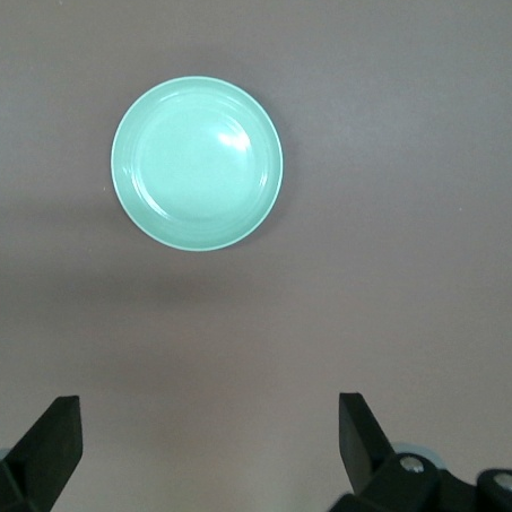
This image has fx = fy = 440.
The gripper needs to line up with the mint plate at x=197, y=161; what side-to-side move does that take (cm)?
Answer: left by 3.5 cm
How far ahead of your fingertips is the mint plate, counting only the way the gripper faces (cm)?
Answer: 37.4 cm
